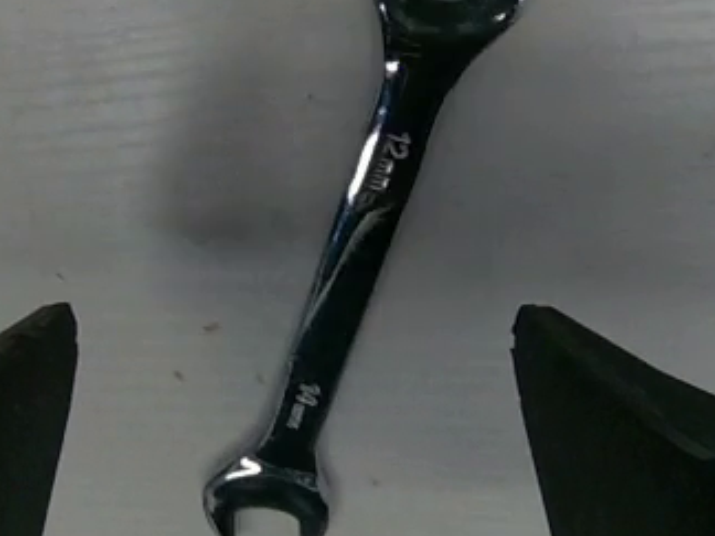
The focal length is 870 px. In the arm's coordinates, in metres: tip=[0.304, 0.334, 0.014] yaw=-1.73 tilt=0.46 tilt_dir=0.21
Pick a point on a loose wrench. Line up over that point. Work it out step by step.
Loose wrench: at (365, 228)
Going straight down, the gripper lands at: (314, 272)
Error right in the picture ~ 0.011 m
Error up in the picture ~ 0.010 m
Picture right, in the arm's axes = (cos(yaw), sin(yaw)) = (cos(-1.73), sin(-1.73)) = (-0.159, -0.987)
Picture up, in the arm's axes = (-sin(yaw), cos(yaw)) = (0.987, -0.159)
Move = error right * picture right + error up * picture up = 0.011 * (-0.159, -0.987) + 0.010 * (0.987, -0.159) = (0.008, -0.012) m
Goal = tip + move = (0.304, 0.334) + (0.008, -0.012) = (0.312, 0.322) m
Distance to move = sqrt(0.008**2 + (-0.012)**2) = 0.014 m
Lined up before moving (within 0.02 m)? 0.014 < 0.02, so yes
